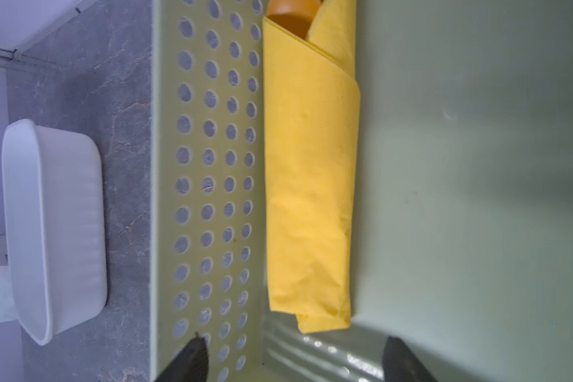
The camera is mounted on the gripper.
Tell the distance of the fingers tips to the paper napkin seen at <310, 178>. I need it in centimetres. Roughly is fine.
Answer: approximately 9 cm
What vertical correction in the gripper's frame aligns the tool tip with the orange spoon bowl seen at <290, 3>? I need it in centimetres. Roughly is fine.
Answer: 11 cm up
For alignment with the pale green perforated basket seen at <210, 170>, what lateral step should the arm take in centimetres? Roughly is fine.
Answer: 5 cm to the left
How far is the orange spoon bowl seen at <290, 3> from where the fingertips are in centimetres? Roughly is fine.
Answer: approximately 16 cm
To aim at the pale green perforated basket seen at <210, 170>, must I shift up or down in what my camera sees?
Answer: up
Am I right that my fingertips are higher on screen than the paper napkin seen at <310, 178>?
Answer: no
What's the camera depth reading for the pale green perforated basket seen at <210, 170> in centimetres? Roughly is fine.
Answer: approximately 16 cm
